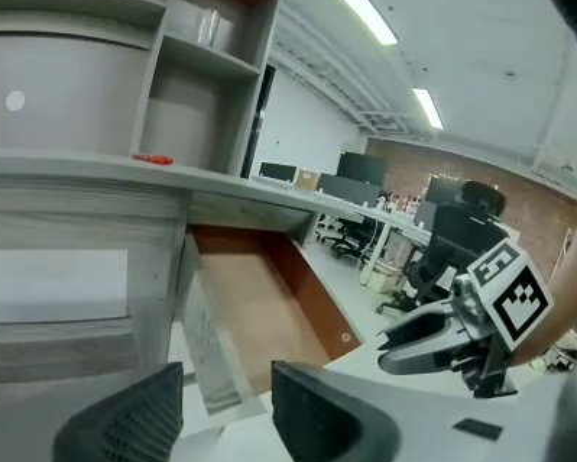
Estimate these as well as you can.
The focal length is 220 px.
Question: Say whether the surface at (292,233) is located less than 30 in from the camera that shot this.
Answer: yes

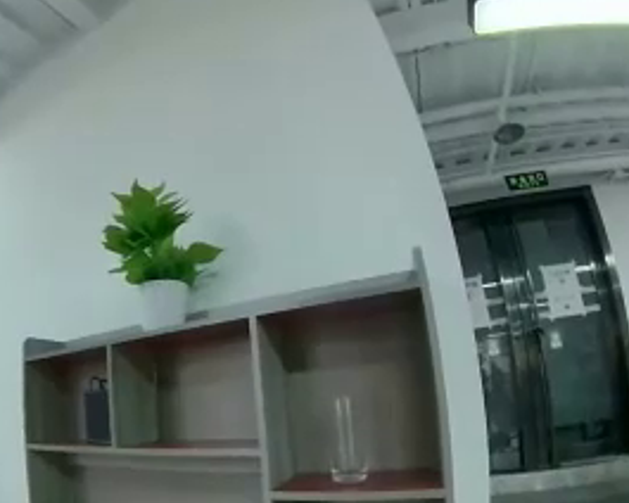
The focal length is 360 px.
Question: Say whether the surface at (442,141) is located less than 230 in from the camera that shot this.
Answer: yes

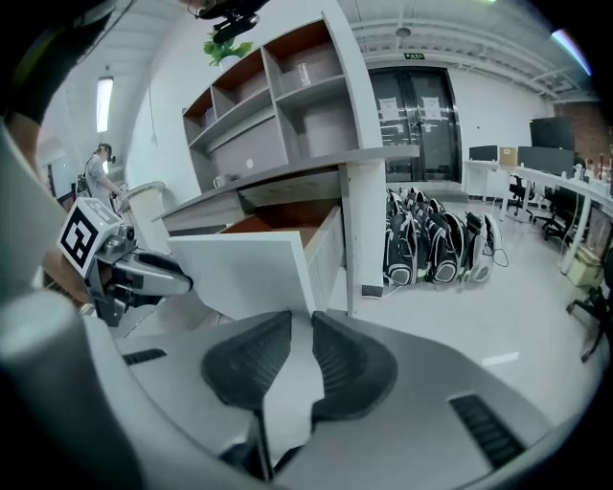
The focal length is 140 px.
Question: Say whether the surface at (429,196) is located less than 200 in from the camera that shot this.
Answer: yes

